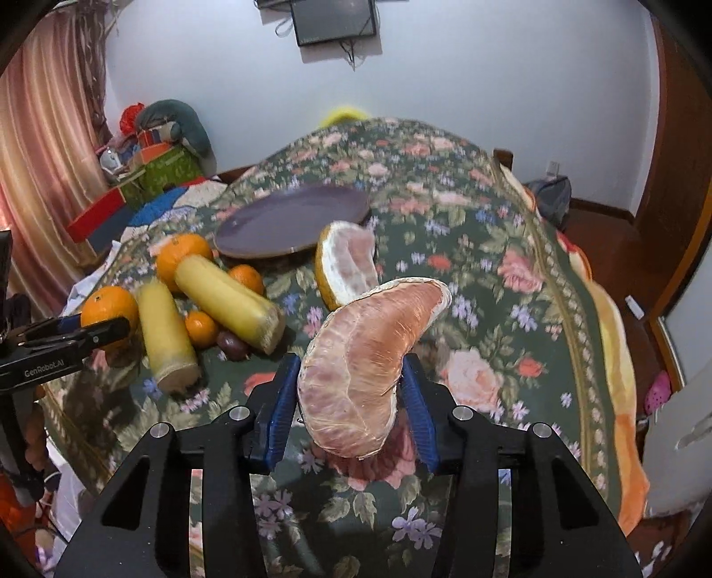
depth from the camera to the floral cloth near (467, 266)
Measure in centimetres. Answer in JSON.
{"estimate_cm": 24.6}
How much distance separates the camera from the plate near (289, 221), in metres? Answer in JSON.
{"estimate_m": 0.339}
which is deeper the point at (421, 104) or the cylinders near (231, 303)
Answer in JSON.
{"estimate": "point at (421, 104)"}
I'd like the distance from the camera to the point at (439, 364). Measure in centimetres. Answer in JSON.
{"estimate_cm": 16.9}
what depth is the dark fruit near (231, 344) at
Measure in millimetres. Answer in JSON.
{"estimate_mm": 186}
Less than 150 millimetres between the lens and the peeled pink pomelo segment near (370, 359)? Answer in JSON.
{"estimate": true}
